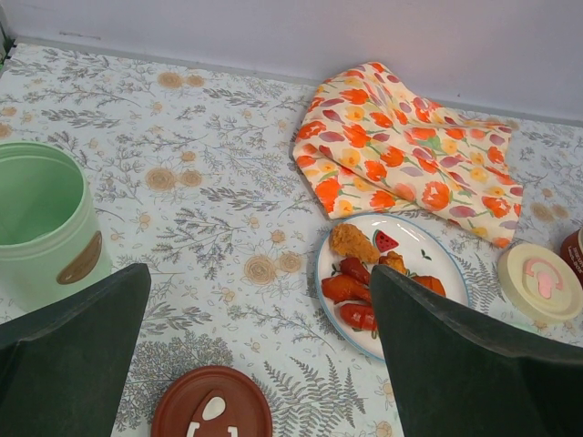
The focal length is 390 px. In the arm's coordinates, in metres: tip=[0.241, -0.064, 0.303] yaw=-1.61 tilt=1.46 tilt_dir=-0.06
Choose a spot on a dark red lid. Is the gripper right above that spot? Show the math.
Dark red lid: pixel (214, 381)
Where the gripper would land: (211, 397)
Error right in the picture ≈ 0.003 m
Error up in the picture ≈ 0.016 m
Picture right, in the arm's axes = (cos(yaw), sin(yaw)) = (cos(-1.61), sin(-1.61)) = (-0.039, -0.999)
Picture up, in the arm's axes = (-sin(yaw), cos(yaw)) = (0.999, -0.039)
Move = error right × picture right + error up × picture up = 0.003 × (-0.039, -0.999) + 0.016 × (0.999, -0.039) = (0.016, -0.004) m
Target = tip + move = (0.241, -0.064) + (0.016, -0.004) = (0.257, -0.068) m
Distance to move = √(0.016² + (-0.004)²) = 0.016 m
Lined up (within 0.02 m)? 0.016 < 0.02, so yes
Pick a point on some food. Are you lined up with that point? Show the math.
Food: pixel (348, 241)
Where the gripper would land: (211, 397)
Error right in the picture ≈ 0.155 m
Error up in the picture ≈ 0.182 m
Picture right, in the arm's axes = (cos(yaw), sin(yaw)) = (cos(-1.61), sin(-1.61)) = (-0.039, -0.999)
Picture up, in the arm's axes = (-sin(yaw), cos(yaw)) = (0.999, -0.039)
Move = error right × picture right + error up × picture up = 0.155 × (-0.039, -0.999) + 0.182 × (0.999, -0.039) = (0.176, -0.162) m
Target = tip + move = (0.241, -0.064) + (0.176, -0.162) = (0.417, -0.226) m
Distance to move = √(0.176² + (-0.162)²) = 0.239 m
Lined up (within 0.02 m)? 0.239 ≥ 0.02, so no
